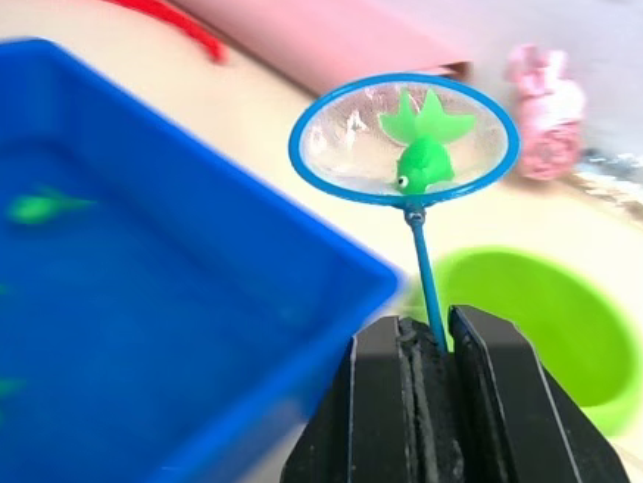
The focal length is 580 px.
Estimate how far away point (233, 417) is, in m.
0.200
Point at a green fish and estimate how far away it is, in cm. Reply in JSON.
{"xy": [424, 165], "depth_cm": 17.3}
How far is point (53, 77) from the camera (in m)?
0.339
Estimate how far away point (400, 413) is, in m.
0.065
